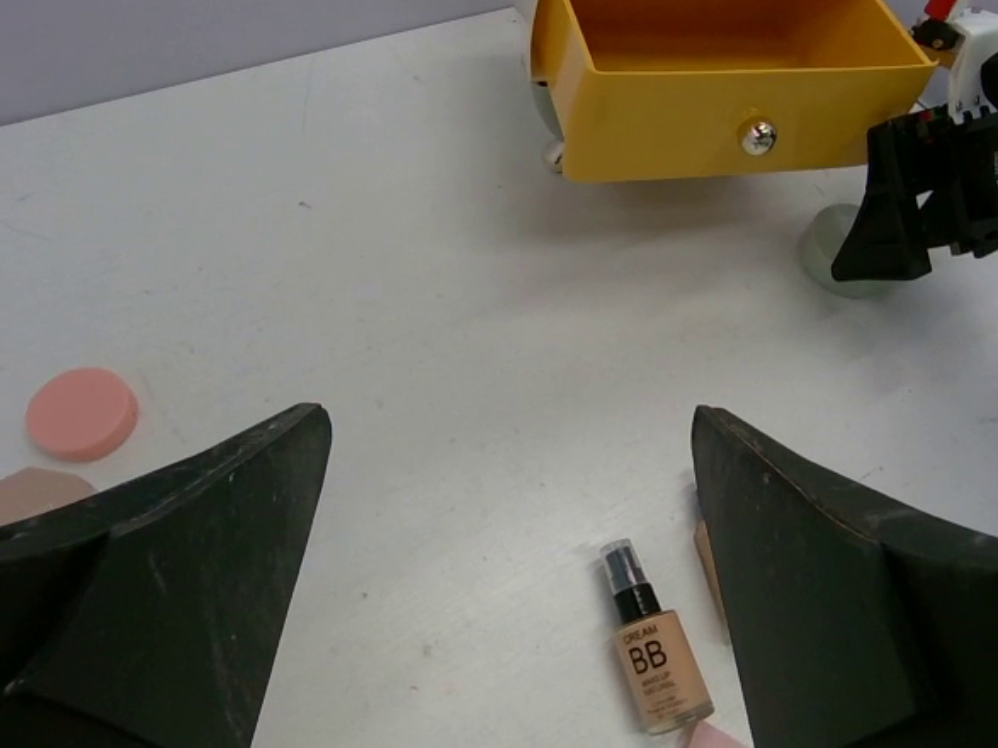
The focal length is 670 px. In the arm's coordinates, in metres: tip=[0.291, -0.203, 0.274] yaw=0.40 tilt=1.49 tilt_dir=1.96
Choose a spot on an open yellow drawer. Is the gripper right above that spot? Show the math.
Open yellow drawer: pixel (723, 94)
Going straight down, the gripper lands at: (460, 644)
Offset right in the image ≈ 0.124 m
Offset up in the image ≈ 0.263 m
Image right, in the arm's axes = (cos(yaw), sin(yaw)) = (cos(0.40), sin(0.40)) = (0.921, 0.389)
Image up, in the arm's axes = (-sin(yaw), cos(yaw)) = (-0.389, 0.921)
Move = offset right · image right + offset up · image up = 0.124 · (0.921, 0.389) + 0.263 · (-0.389, 0.921) = (0.012, 0.290) m
New position = tip + move = (0.291, -0.203) + (0.012, 0.290) = (0.303, 0.087) m
Length of the move = √(0.012² + 0.290²) = 0.290 m
Lined up (within 0.02 m)? 0.290 ≥ 0.02, so no
